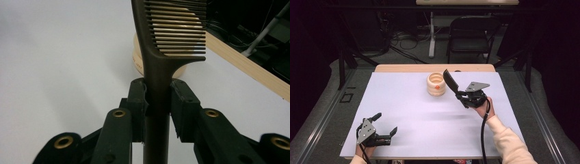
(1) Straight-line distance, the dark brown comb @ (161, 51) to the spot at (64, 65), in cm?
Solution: 23.0 cm
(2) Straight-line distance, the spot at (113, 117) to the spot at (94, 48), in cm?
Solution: 26.0 cm
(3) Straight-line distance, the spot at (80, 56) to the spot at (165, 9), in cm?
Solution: 23.3 cm
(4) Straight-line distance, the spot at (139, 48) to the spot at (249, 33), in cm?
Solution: 191.0 cm
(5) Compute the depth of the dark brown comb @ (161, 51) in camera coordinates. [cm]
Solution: 8.8 cm
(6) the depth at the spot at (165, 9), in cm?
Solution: 8.7 cm
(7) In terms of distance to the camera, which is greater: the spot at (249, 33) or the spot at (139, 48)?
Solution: the spot at (249, 33)
